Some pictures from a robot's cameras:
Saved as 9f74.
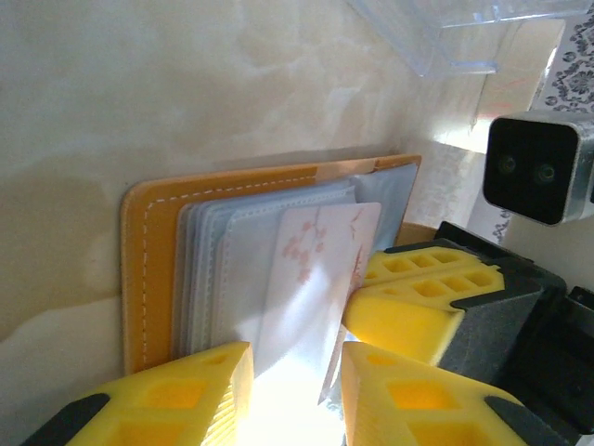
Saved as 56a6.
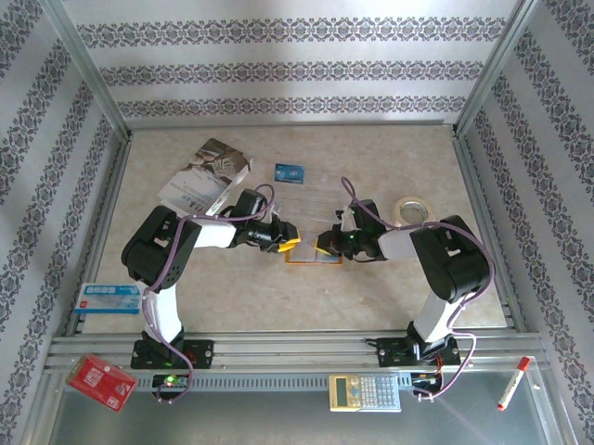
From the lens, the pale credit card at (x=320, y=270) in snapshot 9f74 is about 11.2 cm away.
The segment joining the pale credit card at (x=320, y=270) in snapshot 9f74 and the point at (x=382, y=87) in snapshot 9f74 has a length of 7.4 cm.
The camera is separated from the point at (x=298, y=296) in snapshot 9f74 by 10.6 cm.
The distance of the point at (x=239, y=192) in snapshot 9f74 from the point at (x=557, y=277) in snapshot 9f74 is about 13.9 cm.
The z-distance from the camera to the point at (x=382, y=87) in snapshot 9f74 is 13.6 cm.
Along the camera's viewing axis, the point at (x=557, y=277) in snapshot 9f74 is 14.7 cm out.
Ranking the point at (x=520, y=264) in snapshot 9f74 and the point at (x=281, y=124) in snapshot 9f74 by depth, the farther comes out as the point at (x=520, y=264) in snapshot 9f74.
